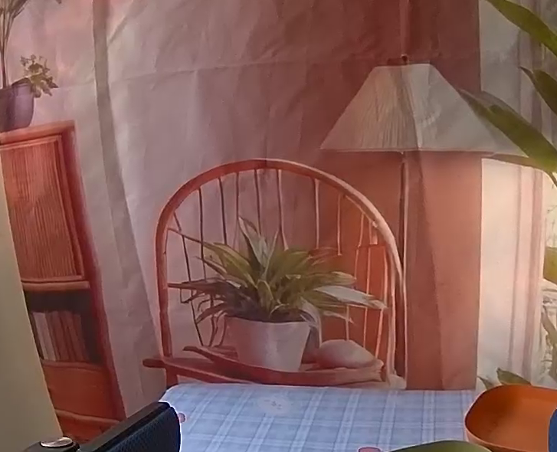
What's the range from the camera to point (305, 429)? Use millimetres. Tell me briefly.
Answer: Looks like 681 millimetres.
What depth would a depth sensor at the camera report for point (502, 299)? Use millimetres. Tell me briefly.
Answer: 784 millimetres, roughly.
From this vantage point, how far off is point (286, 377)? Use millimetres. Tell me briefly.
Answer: Looks like 907 millimetres.
